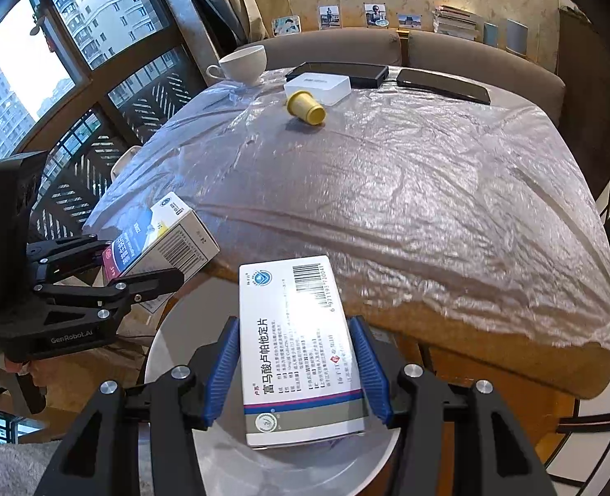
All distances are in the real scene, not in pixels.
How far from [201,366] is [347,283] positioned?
0.348 ft

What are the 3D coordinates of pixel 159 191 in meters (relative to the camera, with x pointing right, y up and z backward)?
(-0.177, 0.072, -0.268)

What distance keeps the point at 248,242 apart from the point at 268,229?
1.8cm

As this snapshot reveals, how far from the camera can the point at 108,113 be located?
768 mm

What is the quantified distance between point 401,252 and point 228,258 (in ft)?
0.42

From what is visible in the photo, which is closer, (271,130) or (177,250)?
(177,250)

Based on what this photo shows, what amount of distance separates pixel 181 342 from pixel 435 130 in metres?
0.38

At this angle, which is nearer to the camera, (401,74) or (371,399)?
(371,399)

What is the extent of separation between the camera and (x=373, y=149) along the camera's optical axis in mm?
221

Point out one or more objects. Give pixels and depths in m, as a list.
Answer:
- flat white medicine box [297,348]: 0.099 m

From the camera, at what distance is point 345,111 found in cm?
26.7

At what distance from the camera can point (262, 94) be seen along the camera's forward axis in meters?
0.35

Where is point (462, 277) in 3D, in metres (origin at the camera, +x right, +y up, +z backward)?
(0.103, -0.017, -0.142)

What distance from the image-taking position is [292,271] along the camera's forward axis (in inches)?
4.95

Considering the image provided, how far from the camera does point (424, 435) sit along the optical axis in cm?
4.5

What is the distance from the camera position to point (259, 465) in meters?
0.23

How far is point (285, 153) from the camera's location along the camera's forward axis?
244 mm

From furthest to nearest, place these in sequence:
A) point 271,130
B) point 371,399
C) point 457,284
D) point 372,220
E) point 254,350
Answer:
point 271,130 → point 372,220 → point 457,284 → point 254,350 → point 371,399
